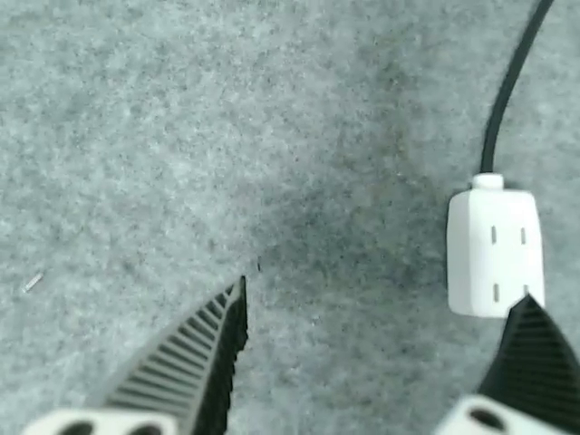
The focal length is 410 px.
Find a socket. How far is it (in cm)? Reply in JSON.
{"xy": [494, 262], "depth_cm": 15.4}
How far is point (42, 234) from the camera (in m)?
0.159
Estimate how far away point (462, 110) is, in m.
0.175
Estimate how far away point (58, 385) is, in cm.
15.8
